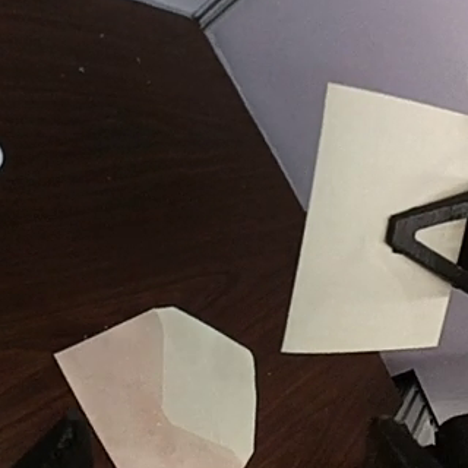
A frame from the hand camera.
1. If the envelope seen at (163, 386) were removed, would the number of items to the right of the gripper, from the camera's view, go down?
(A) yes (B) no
B
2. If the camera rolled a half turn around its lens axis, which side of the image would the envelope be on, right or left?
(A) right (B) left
A
